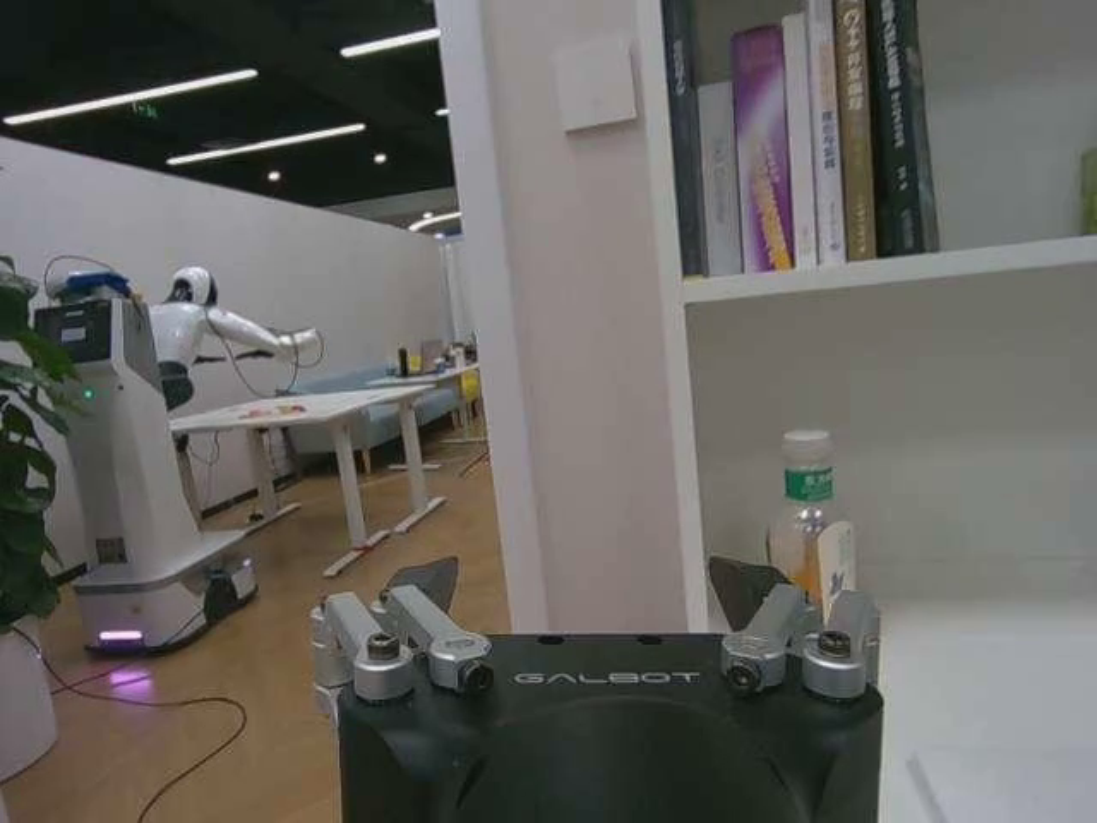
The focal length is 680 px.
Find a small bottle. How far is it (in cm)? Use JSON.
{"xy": [809, 510], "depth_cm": 58.0}
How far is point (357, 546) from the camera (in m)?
3.367
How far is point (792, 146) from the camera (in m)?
0.568
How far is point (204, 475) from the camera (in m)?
4.378
